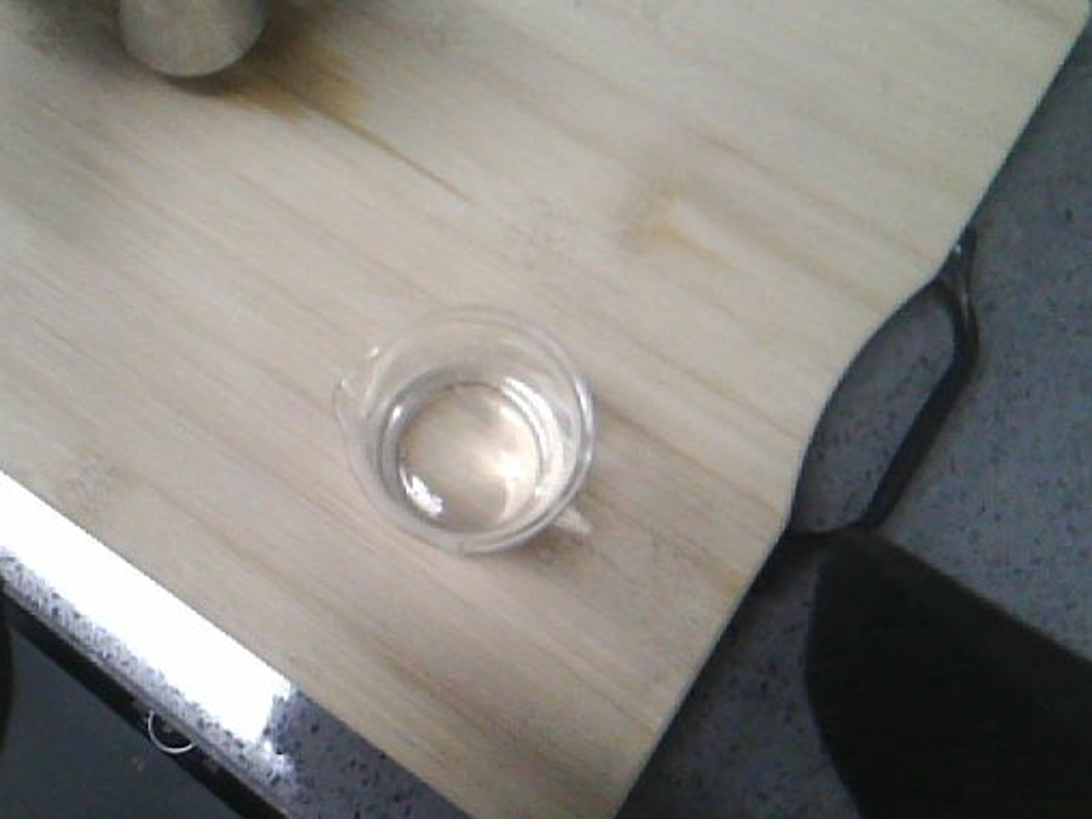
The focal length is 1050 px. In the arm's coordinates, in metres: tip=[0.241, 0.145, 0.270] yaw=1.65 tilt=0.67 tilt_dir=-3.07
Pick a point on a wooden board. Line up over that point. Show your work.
Wooden board: at (673, 99)
Spot straight below the gripper: (427, 648)
Error right in the picture ≈ 0.072 m
Error up in the picture ≈ 0.140 m
Picture right, in the arm's axes = (cos(yaw), sin(yaw)) = (cos(1.65), sin(1.65)) = (-0.079, 0.997)
Picture up, in the arm's axes = (-sin(yaw), cos(yaw)) = (-0.997, -0.079)
Move = error right × picture right + error up × picture up = 0.072 × (-0.079, 0.997) + 0.140 × (-0.997, -0.079) = (-0.145, 0.061) m
New position = tip + move = (0.241, 0.145) + (-0.145, 0.061) = (0.096, 0.206) m
Length of the move = √((-0.145)² + 0.061²) = 0.157 m
Lined up before moving (within 0.02 m)? 0.157 ≥ 0.02, so no
